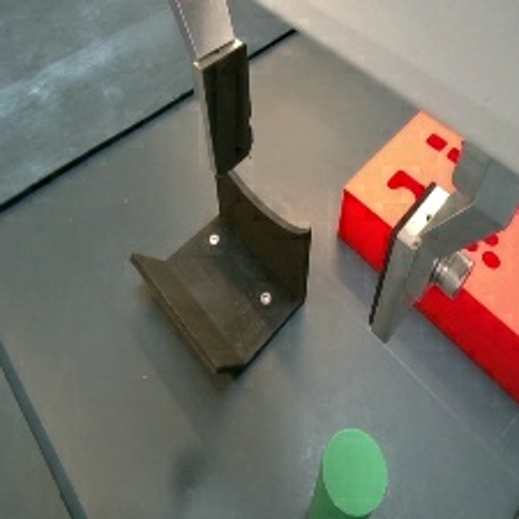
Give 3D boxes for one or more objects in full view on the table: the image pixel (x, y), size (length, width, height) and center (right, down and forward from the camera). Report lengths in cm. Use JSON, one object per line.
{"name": "black plastic holder", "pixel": [241, 277], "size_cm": [11.8, 10.6, 6.2], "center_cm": [-3.5, 1.6, 32.4]}

